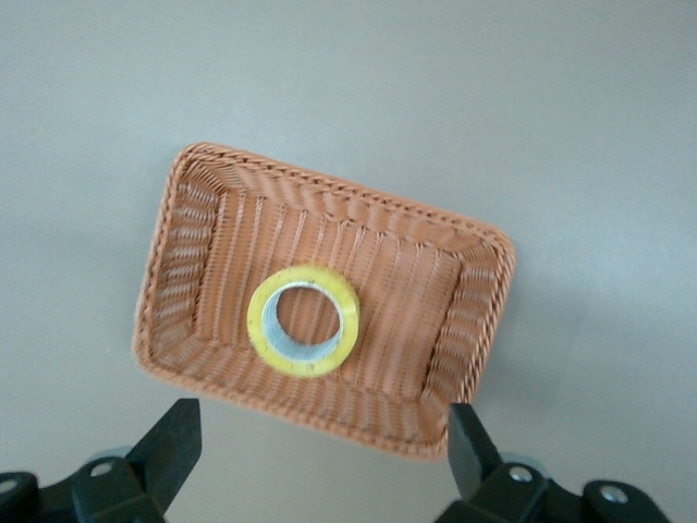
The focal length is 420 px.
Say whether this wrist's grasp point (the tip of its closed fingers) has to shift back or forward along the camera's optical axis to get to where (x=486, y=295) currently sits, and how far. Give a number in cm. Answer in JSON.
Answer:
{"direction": "forward", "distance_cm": 24.8}

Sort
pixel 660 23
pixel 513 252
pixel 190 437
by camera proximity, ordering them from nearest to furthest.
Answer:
1. pixel 190 437
2. pixel 513 252
3. pixel 660 23

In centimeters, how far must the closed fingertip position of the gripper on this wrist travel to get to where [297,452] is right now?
37.3

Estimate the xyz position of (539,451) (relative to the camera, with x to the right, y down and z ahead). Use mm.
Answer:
(216, 213, 482)

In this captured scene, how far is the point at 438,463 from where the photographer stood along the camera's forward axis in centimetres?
49.0

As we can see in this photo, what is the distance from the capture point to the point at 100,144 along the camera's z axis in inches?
18.49

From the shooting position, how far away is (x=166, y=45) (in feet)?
1.490

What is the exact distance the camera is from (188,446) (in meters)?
0.142

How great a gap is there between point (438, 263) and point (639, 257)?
0.218 metres

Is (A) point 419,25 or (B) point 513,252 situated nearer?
(B) point 513,252

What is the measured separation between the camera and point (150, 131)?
0.465 m

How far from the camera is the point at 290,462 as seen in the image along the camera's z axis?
1.639 ft

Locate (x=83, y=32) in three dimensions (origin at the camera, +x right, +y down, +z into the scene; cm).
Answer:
(-29.3, -25.6, 45.7)

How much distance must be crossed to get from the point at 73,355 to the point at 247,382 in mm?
228

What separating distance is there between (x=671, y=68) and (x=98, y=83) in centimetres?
60.9

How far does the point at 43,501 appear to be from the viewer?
10.2 cm

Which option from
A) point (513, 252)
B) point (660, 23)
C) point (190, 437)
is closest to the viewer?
point (190, 437)

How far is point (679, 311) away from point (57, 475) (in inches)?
29.67

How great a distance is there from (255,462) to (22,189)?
417mm

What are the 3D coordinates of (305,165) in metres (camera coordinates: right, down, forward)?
(-0.051, -0.110, 0.461)

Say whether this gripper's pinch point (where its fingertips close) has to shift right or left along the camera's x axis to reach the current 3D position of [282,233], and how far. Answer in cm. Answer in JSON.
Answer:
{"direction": "left", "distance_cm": 6.6}

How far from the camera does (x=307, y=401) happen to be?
1.472 feet

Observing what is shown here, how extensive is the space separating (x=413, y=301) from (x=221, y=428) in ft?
0.896

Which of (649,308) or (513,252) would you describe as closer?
(513,252)

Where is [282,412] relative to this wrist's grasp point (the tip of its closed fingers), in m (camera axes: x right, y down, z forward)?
(-0.060, 0.086, 0.262)

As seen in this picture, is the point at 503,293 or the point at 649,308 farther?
the point at 649,308

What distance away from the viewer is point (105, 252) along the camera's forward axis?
0.483 meters
